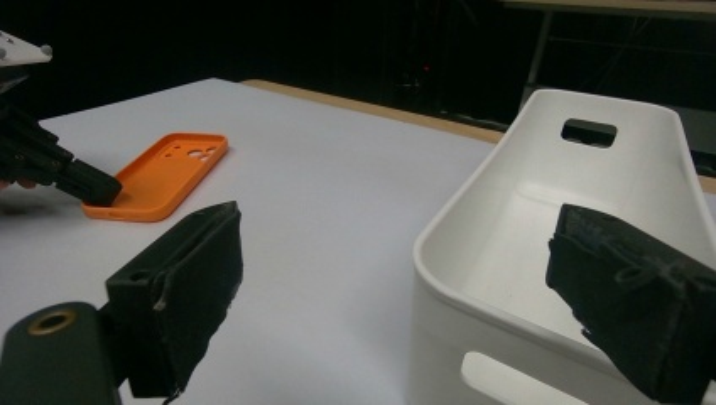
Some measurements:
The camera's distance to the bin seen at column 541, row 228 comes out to 29.9 cm.
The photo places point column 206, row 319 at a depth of 7.6 cm.
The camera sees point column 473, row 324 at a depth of 10.9 cm.
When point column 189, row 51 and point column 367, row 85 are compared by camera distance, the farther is point column 367, row 85.
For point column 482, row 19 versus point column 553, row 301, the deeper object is point column 482, row 19.
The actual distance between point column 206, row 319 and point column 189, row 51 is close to 135.9 cm.
